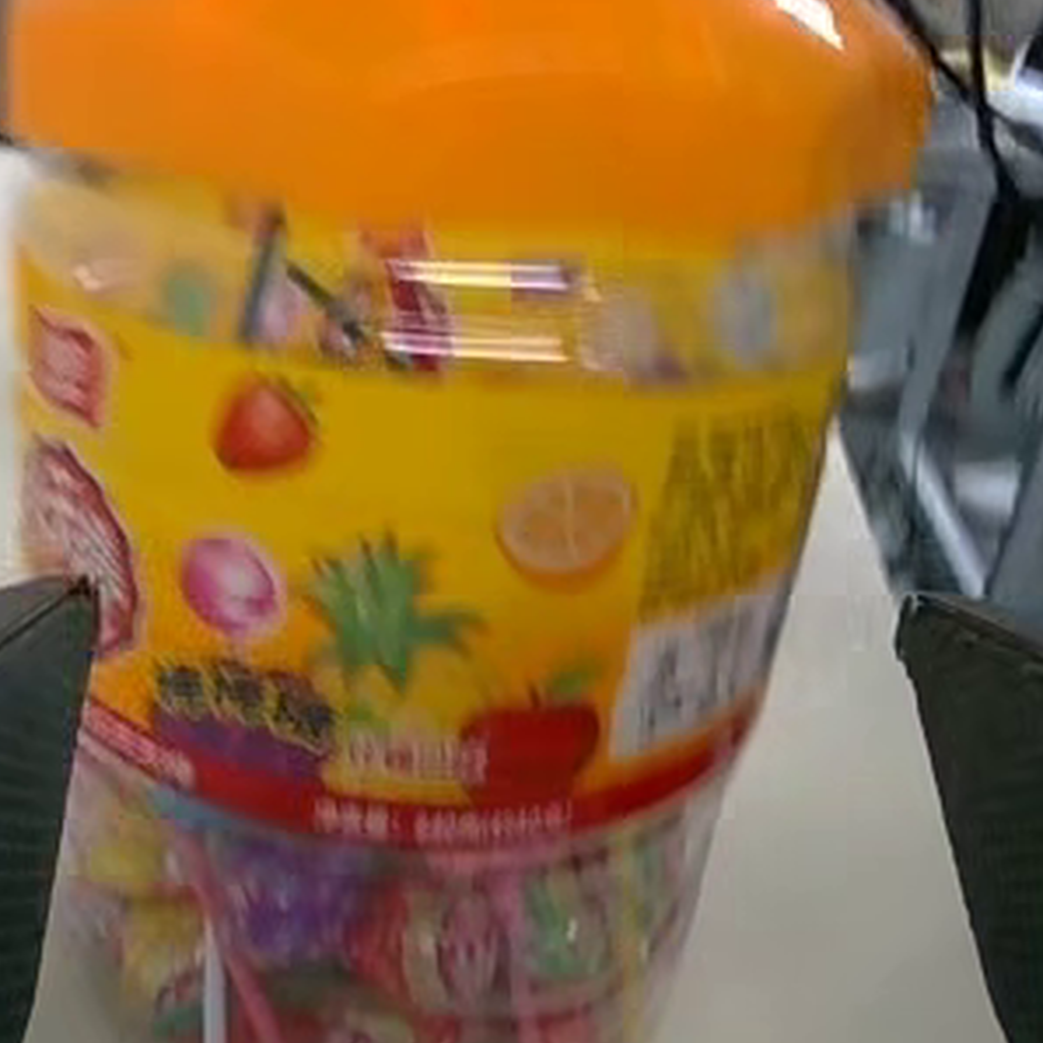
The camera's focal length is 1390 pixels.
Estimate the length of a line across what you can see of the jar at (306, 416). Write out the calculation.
Actual size ≈ 10.7 cm
Edges: (19, 416), (834, 416)
Size in the image = 834 - 19 = 815 px
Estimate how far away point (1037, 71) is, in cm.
45.0
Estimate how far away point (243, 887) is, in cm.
18.8
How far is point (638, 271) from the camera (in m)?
0.152
